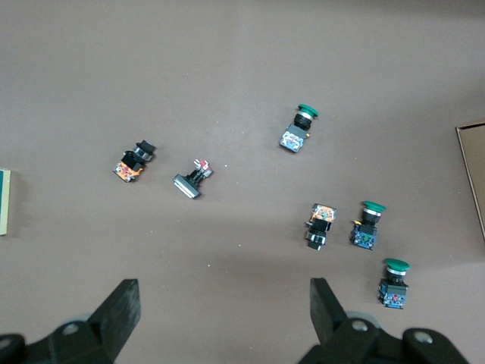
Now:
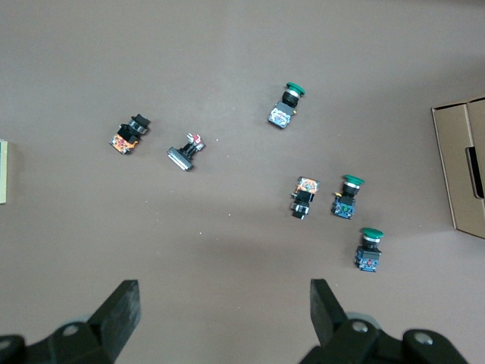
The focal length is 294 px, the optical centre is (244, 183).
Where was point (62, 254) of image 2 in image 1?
[63, 288]
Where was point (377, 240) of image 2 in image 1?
[403, 273]
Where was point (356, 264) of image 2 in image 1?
[380, 299]
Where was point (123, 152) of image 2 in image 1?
[128, 180]
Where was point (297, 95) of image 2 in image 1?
[310, 117]
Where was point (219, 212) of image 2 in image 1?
[228, 243]
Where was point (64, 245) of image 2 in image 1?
[64, 278]
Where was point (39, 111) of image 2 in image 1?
[43, 139]
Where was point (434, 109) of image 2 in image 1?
[459, 129]
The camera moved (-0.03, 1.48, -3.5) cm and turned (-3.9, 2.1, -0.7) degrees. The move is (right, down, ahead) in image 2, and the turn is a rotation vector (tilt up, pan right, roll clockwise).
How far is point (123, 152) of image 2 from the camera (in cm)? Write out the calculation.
Same point in image 1: (128, 180)
Lens distortion: small
With the camera's turn undone = (128, 180) rotated by (3.9, -2.1, 0.7) degrees = (115, 158)
Disparity in x = 115 - 123 = -8 px, too small to triangulate
Depth by eye ≈ 53.9 cm
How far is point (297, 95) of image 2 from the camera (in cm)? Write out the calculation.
Same point in image 1: (310, 117)
Lens distortion: small
With the camera's turn undone = (310, 117) rotated by (3.9, -2.1, 0.7) degrees = (301, 97)
Disparity in x = 301 - 297 = 4 px, too small to triangulate
Depth by eye ≈ 52.6 cm
